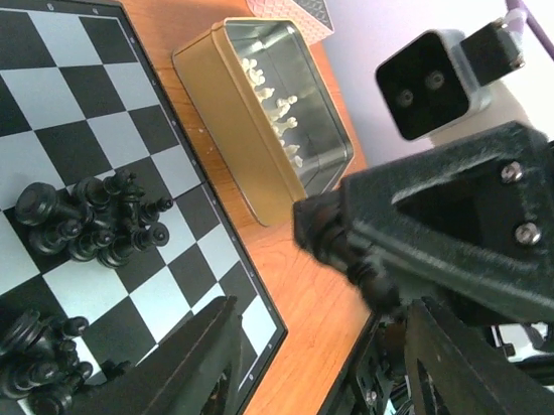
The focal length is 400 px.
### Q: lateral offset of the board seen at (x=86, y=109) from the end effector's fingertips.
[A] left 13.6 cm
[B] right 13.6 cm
[A]

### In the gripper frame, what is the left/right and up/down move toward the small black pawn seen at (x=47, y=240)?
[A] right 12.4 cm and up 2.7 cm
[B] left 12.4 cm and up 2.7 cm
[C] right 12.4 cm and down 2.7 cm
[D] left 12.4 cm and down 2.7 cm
[D]

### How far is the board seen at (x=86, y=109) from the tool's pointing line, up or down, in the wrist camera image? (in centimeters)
Up 1.4 cm

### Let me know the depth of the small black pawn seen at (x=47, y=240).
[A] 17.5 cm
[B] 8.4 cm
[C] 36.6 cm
[A]

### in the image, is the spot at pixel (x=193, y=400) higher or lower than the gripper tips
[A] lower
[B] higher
[A]

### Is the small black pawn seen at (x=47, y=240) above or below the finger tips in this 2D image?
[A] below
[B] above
[B]

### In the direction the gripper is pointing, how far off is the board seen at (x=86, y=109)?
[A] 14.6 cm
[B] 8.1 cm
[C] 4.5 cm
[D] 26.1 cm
[A]

